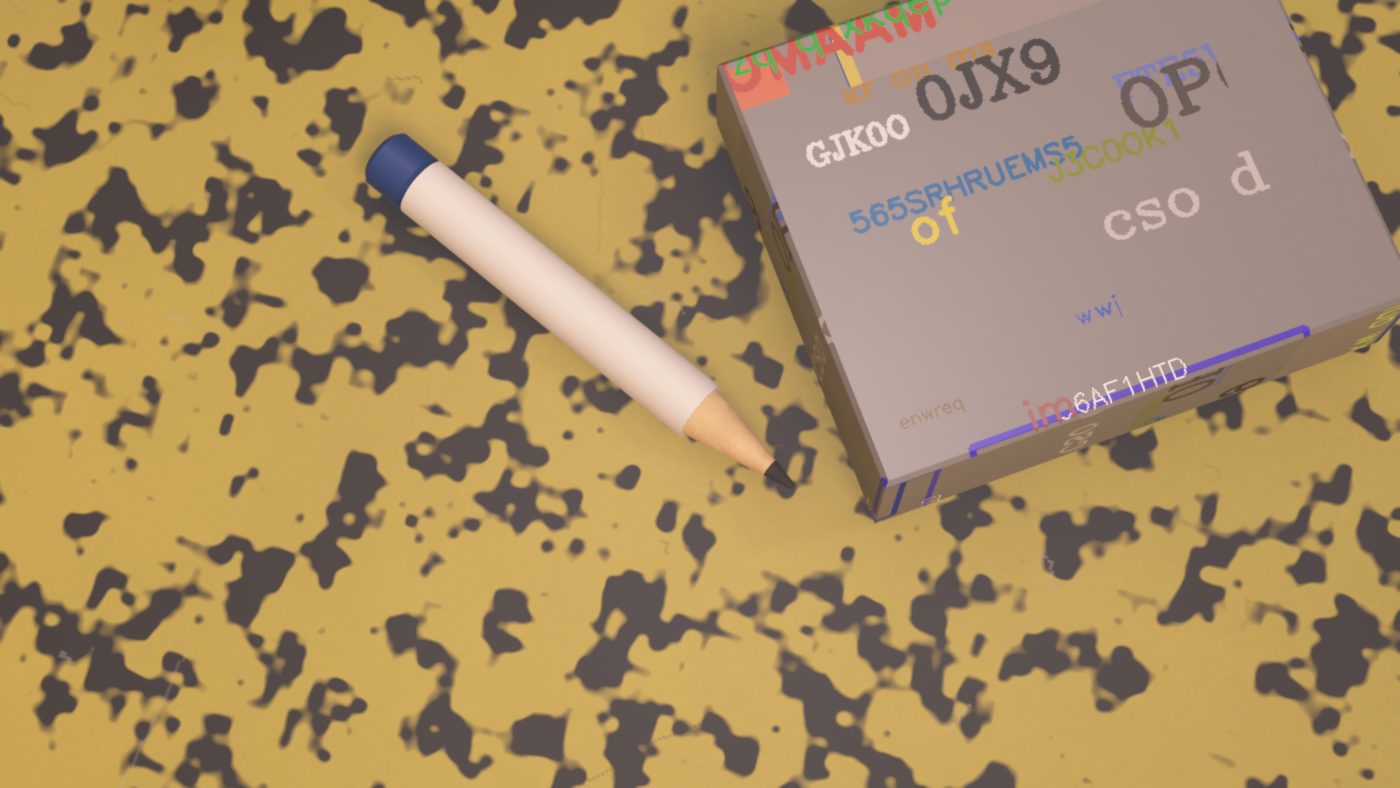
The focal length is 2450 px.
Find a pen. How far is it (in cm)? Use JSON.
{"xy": [564, 301], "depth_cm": 39.4}
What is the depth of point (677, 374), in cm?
39.1
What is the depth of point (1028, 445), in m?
0.38
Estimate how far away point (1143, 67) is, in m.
0.39
